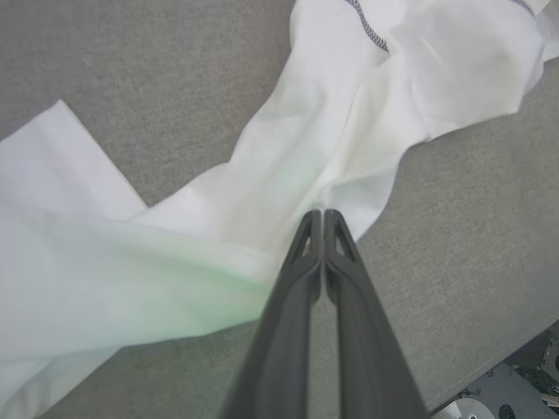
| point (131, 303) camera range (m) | 0.137 |
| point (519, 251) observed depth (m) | 0.165 |
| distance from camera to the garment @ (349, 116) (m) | 0.139 |
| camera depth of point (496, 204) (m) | 0.168 |
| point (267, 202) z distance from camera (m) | 0.135 |
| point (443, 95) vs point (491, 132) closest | point (443, 95) |
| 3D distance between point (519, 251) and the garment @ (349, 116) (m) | 0.143 |
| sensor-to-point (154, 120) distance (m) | 0.151 |
